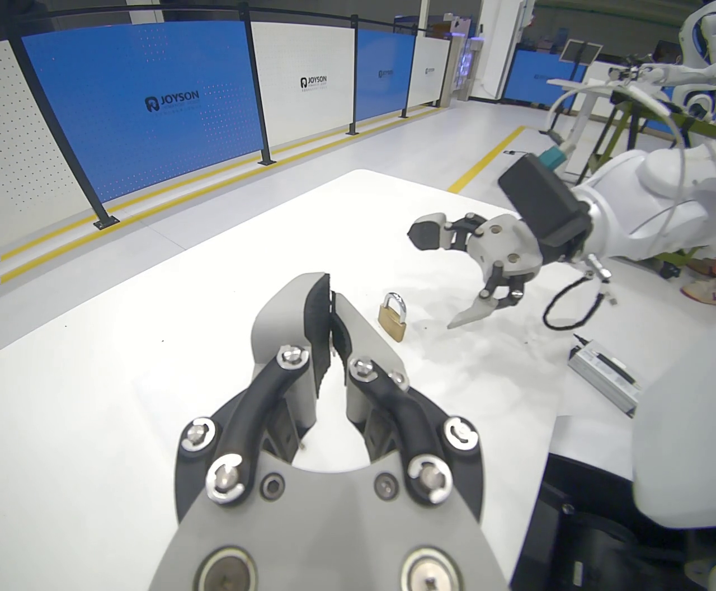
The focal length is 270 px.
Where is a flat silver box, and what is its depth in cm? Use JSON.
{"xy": [604, 373], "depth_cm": 87.6}
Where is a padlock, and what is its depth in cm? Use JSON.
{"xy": [391, 320], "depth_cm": 33.9}
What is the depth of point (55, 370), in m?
0.31
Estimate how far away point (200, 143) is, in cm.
199.7
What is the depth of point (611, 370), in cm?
89.1
